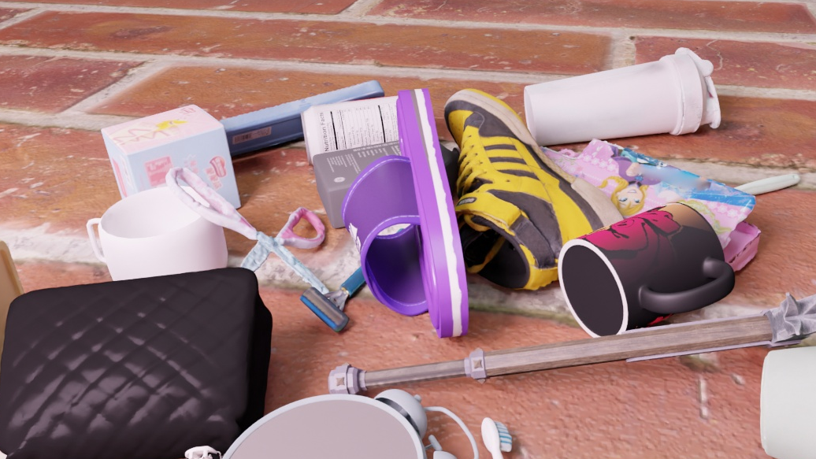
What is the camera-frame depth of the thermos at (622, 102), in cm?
84.8
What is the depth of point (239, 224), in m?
0.607
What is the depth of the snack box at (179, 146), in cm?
71.4
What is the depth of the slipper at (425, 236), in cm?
60.1
